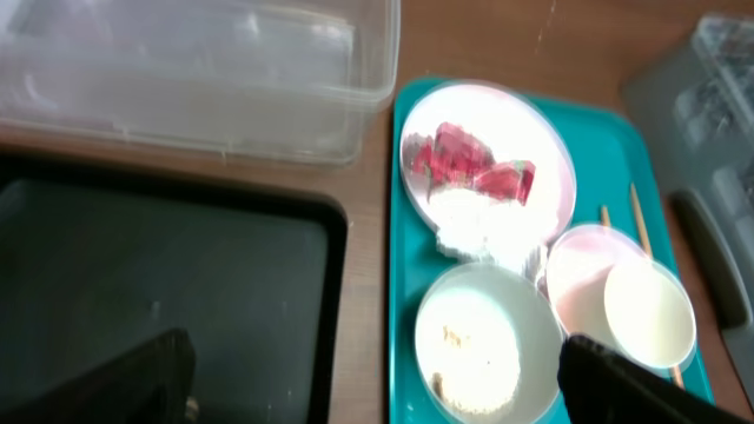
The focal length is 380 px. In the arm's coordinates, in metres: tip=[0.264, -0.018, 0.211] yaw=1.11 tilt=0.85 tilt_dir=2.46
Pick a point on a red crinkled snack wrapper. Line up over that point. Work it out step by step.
Red crinkled snack wrapper: at (454, 159)
Where the gripper would land: (309, 354)
Offset right in the image ≈ 0.114 m
Offset up in the image ≈ 0.165 m
Image right, in the arm's axes = (cos(yaw), sin(yaw)) = (cos(1.11), sin(1.11)) = (0.445, 0.896)
Image up, in the arm's axes = (-sin(yaw), cos(yaw)) = (-0.896, 0.445)
Move = offset right × image right + offset up × image up = 0.114 × (0.445, 0.896) + 0.165 × (-0.896, 0.445) = (-0.097, 0.176) m
New position = tip + move = (0.264, -0.018) + (-0.097, 0.176) = (0.167, 0.158) m
Distance to move = √((-0.097)² + 0.176²) = 0.201 m
Lined up before moving (within 0.02 m)? 0.201 ≥ 0.02, so no
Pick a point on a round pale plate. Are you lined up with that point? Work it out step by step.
Round pale plate: at (473, 105)
Where the gripper would land: (309, 354)
Offset right in the image ≈ 0.154 m
Offset up in the image ≈ 0.250 m
Image right, in the arm's axes = (cos(yaw), sin(yaw)) = (cos(1.11), sin(1.11)) = (0.445, 0.896)
Image up, in the arm's axes = (-sin(yaw), cos(yaw)) = (-0.896, 0.445)
Move = offset right × image right + offset up × image up = 0.154 × (0.445, 0.896) + 0.250 × (-0.896, 0.445) = (-0.155, 0.249) m
New position = tip + move = (0.264, -0.018) + (-0.155, 0.249) = (0.109, 0.231) m
Distance to move = √((-0.155)² + 0.249²) = 0.293 m
Lined up (within 0.02 m)? 0.293 ≥ 0.02, so no
